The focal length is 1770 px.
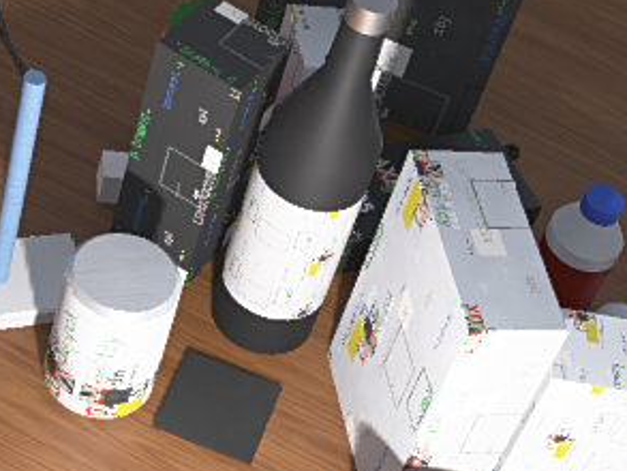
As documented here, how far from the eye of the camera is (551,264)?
1.302 m

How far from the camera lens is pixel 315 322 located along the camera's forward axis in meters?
1.287

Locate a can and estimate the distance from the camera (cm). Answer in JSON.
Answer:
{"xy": [112, 324], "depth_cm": 110.6}

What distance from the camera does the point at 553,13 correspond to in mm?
1613

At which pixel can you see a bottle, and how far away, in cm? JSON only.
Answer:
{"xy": [307, 187], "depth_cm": 113.3}

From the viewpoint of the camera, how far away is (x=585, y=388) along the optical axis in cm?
110.4

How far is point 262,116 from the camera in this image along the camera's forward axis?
1.211 m

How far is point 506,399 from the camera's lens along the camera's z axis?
1087 mm

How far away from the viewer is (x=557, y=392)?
1.107 metres

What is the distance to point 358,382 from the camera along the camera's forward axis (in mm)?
1204

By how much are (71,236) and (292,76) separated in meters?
0.217

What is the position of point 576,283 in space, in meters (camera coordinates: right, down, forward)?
(0.195, 0.036, 1.301)

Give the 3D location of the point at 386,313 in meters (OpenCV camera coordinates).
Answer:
(0.048, 0.051, 1.155)
